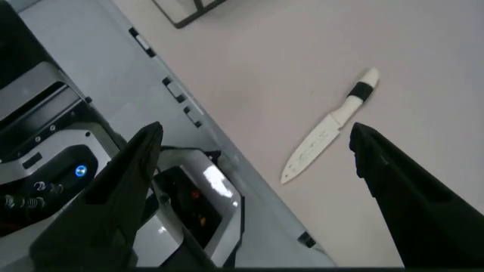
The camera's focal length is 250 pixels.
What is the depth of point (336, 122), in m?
0.320
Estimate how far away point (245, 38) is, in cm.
38.4
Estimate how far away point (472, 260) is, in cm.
5.8
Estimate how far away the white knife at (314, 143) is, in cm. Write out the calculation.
Actual size ≈ 19.4 cm
Opposite edges: (280, 180), (378, 76)
Size in pixels = √((378 − 280)² + (180 − 76)²) = 143 px
Distance from the camera = focal length × actual size ÷ size in pixels = 250 × 19.4 ÷ 143 = 33.9 cm
